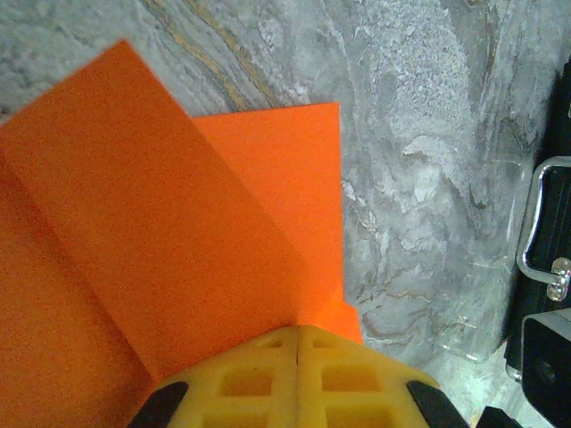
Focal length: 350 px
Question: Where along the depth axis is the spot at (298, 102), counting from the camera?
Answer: Maybe 8.3 cm.

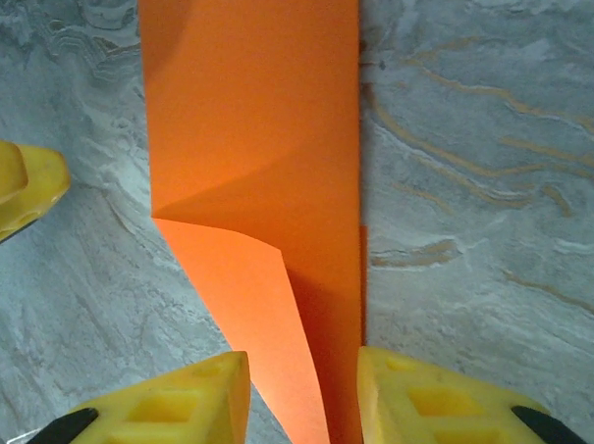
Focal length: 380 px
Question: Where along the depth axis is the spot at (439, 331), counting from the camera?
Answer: Maybe 10.0 cm.

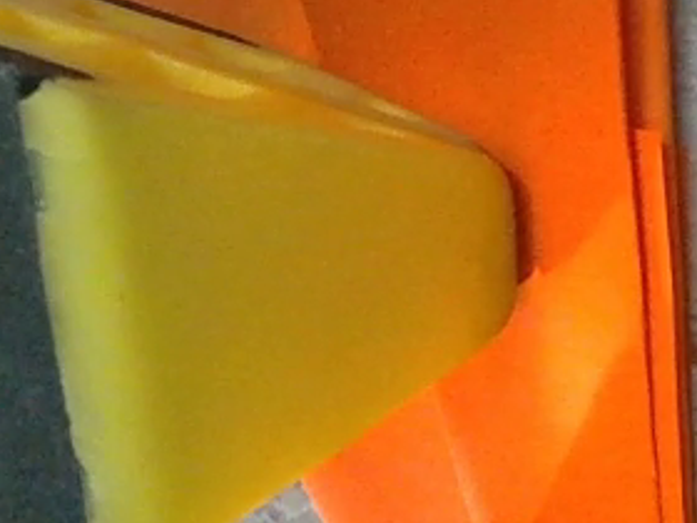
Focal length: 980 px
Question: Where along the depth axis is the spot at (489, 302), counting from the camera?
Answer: Maybe 8.1 cm.

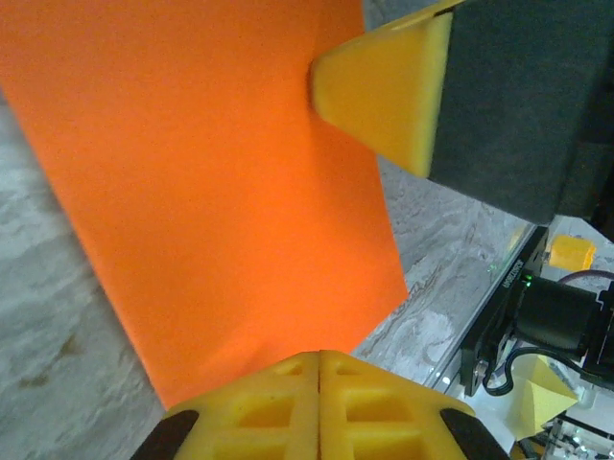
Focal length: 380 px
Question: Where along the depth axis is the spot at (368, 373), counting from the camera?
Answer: Maybe 7.6 cm.

